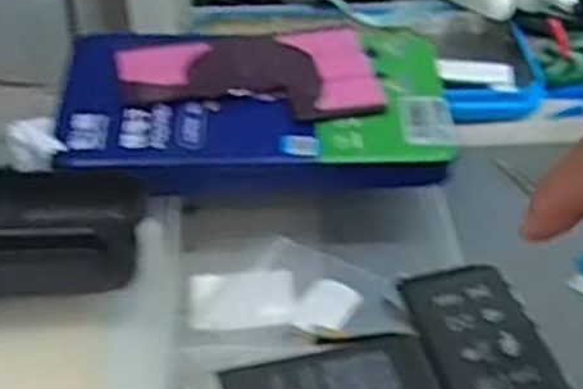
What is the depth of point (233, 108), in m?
0.36
